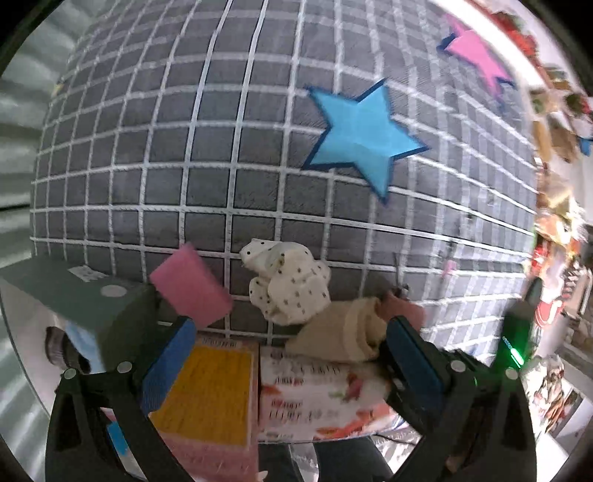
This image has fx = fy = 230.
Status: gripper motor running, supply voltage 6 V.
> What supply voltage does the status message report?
The reported supply voltage is 6 V.
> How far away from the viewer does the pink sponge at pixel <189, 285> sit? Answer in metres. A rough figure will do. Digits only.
0.17
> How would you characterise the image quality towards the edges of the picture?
Distorted by a wide-angle lens
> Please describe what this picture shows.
A wide-angle view shows gripper jaws above a grey surface with a white grid pattern, on which there are star-shaped items, a pink block, crumpled fabric and several boxes or packages.
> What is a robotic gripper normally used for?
Grasping and holding objects
